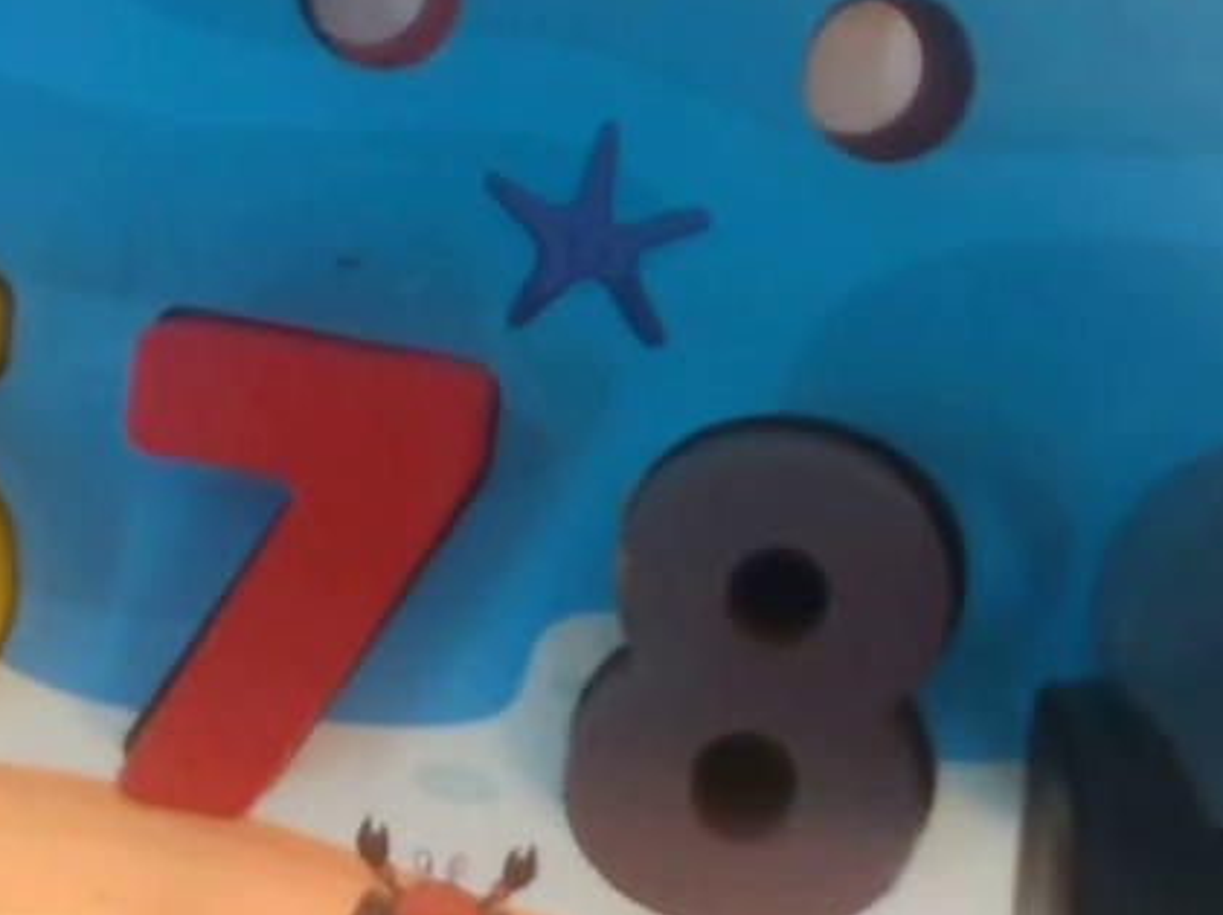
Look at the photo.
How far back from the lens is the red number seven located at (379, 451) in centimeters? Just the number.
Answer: 13.4
